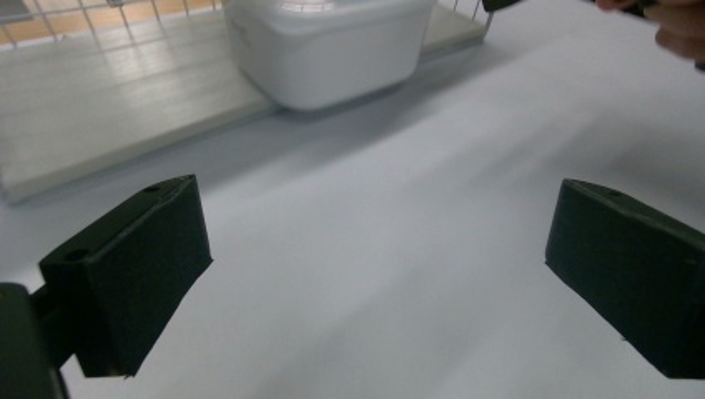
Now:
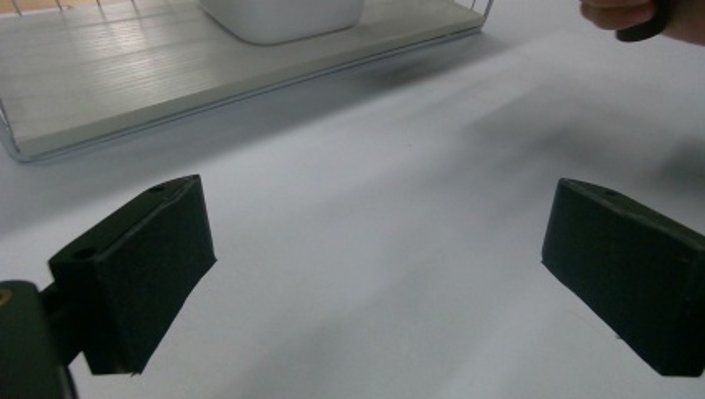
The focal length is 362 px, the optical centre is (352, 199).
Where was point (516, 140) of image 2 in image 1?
[522, 159]
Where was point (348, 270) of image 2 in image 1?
[348, 313]
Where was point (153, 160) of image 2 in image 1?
hidden
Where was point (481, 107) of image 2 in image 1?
[485, 124]
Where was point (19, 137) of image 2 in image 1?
[7, 180]
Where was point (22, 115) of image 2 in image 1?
[11, 156]
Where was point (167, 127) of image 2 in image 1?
[160, 160]
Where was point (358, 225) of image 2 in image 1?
[358, 262]
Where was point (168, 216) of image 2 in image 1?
on the gripper
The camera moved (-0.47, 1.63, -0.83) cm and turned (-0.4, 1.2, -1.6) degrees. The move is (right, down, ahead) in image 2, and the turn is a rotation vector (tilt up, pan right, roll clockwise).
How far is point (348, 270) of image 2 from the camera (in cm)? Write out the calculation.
Same point in image 1: (348, 313)
Lens distortion: small
With the camera's turn undone = (348, 313) rotated by (0.4, -1.2, 1.6) degrees = (337, 310)
Disparity in y = 310 - 270 = 40 px
Pixels from centre = 310 - 199 = 111 px
Depth = (focal length × move down - pixels from centre × move ahead) / disparity = (362 × 1.63 - 111 × (-0.83)) / 40 = (590.06 - (-92.13)) / 40 = 682.19 / 40 = 17.1 cm
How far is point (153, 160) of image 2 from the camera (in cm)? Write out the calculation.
Same point in image 1: hidden, so can't triangulate
Estimated depth ≈ 19.9 cm
